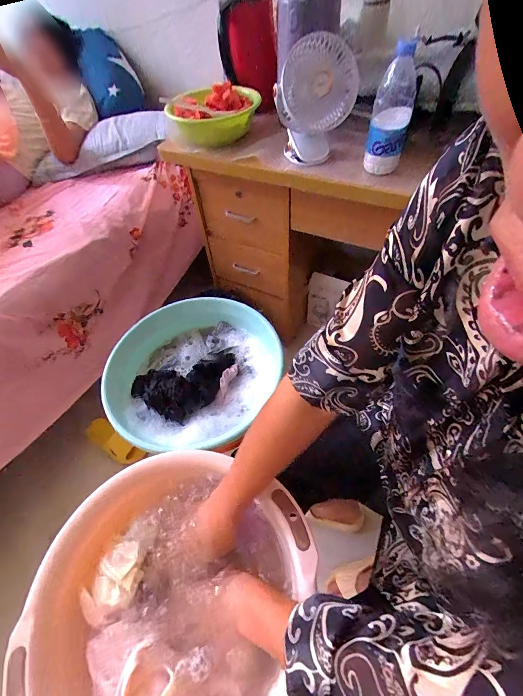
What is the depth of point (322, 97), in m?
0.635
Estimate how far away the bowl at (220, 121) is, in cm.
88.4
